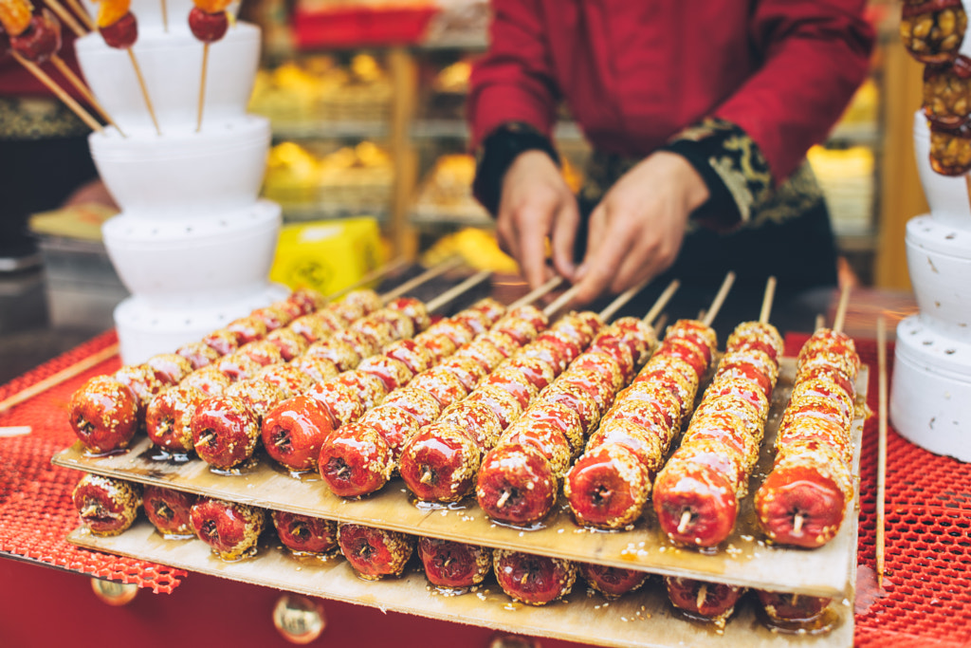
Kindly provide the distance between the wooden skewer stick near (x=881, y=449) and the candied hawthorn stick near (x=720, y=442). (in mm)
about 130 millimetres
How big is the wooden serving board near (x=542, y=539) along its longest side, in mm?
about 393 millimetres
So which is further, the wooden serving board near (x=542, y=539) or the wooden skewer stick near (x=881, y=449)?
the wooden skewer stick
